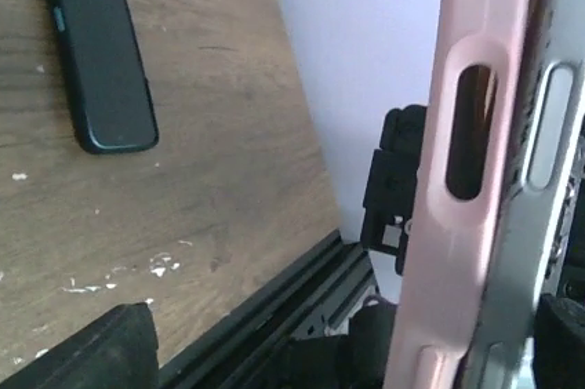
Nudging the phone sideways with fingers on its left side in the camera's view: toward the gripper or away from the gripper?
toward the gripper
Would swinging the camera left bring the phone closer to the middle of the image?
yes
